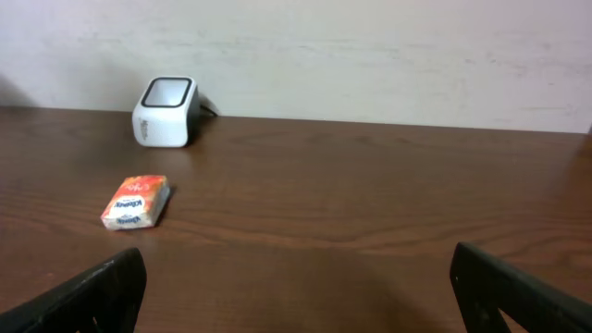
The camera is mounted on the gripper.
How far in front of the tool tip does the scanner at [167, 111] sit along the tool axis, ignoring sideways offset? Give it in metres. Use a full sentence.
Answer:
The scanner at [167, 111] lies ahead of the gripper tips, along the gripper axis, by 0.393 m.
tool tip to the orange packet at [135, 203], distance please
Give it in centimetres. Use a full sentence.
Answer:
From the end effector fingertips to the orange packet at [135, 203] it is 28.7 cm.
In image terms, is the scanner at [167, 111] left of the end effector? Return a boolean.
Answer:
true
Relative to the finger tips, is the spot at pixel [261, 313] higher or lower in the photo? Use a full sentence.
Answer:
In the photo, the spot at pixel [261, 313] appears lower than the finger tips.
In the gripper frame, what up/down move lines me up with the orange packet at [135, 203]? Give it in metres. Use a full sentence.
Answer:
The TCP, moving up or down in the gripper's own frame to center on the orange packet at [135, 203], needs to go 0.101 m down.
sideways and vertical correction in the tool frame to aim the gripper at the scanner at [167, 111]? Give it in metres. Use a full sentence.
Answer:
To center the scanner at [167, 111] on the tool axis, the gripper moves 0.201 m left and 0.048 m down.
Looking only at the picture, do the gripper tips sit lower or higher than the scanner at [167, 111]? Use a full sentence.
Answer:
The gripper tips are lower in the picture.
